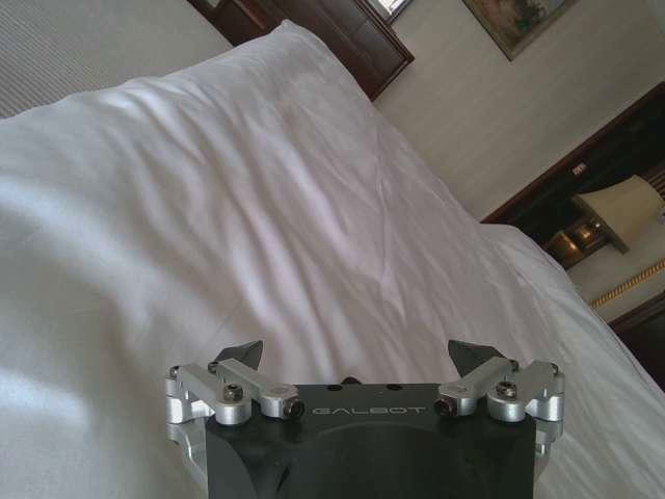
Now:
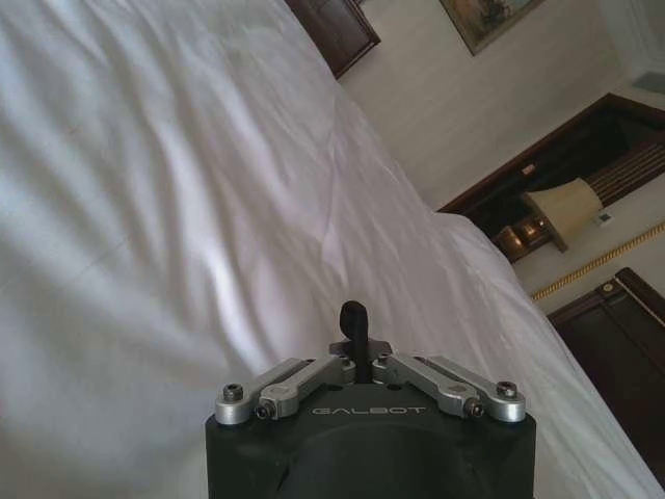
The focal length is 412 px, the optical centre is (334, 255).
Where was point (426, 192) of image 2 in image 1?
[471, 203]
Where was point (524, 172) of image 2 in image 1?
[574, 171]
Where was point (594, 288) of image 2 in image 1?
[662, 291]
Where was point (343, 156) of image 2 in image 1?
[389, 190]
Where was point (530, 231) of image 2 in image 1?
[585, 234]
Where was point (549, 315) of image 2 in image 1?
[611, 322]
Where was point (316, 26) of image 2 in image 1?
[350, 52]
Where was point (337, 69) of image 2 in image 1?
[372, 91]
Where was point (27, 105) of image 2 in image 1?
[164, 213]
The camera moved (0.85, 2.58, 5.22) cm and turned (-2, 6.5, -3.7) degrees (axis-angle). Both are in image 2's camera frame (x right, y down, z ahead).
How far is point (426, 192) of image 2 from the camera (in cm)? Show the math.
Same point in image 1: (471, 203)
Lens distortion: small
With the camera's turn undone = (471, 203) rotated by (2, -6.5, 3.7) degrees = (425, 197)
Shift in y = 197 - 192 = 5 px, too small to triangulate
Depth ~ 370.6 cm
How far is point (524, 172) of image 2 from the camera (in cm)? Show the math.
Same point in image 1: (574, 171)
Lens distortion: small
With the camera's turn undone = (574, 171) rotated by (2, -6.5, 3.7) degrees = (521, 175)
Shift in x = 521 - 524 = -3 px, too small to triangulate
Depth ~ 350.5 cm
